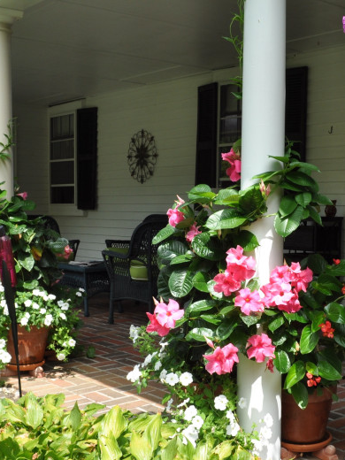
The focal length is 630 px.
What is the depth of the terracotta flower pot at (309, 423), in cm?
293.8
